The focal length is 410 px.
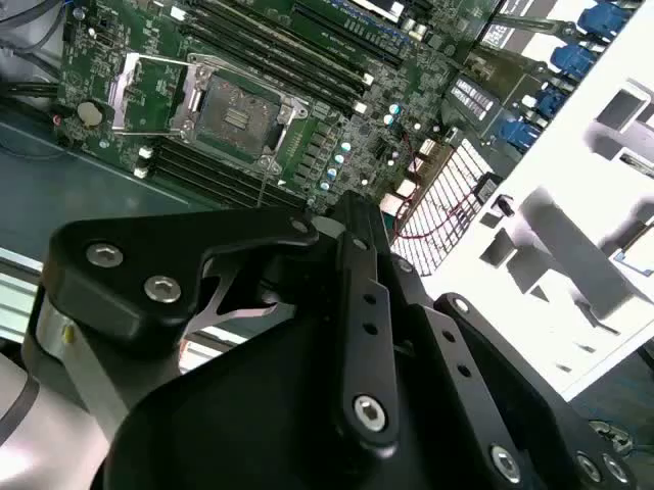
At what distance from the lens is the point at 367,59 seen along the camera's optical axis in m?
0.31

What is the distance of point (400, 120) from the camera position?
335 mm

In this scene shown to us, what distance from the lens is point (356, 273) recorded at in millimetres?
104

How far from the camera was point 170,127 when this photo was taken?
34.5cm

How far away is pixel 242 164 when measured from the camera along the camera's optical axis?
0.36 m

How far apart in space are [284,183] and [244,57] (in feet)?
0.36

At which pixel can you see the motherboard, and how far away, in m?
(337, 133), 0.343 m

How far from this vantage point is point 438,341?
0.09m

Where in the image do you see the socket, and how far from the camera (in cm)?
(238, 111), 33.5 cm

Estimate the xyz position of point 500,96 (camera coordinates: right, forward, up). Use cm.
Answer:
(9.9, 22.8, 8.2)

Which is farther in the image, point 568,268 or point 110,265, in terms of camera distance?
point 568,268

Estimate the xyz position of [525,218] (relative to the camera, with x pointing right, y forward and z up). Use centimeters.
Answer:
(19.6, 39.4, 2.2)

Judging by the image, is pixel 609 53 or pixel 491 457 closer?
pixel 491 457

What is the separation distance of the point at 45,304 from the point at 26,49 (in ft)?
1.19

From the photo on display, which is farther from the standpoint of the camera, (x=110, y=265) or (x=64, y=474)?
(x=64, y=474)

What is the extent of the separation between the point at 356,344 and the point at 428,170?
0.928ft

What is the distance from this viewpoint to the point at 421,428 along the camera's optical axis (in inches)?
3.01

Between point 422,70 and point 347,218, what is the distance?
22.3 centimetres

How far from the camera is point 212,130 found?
343 mm
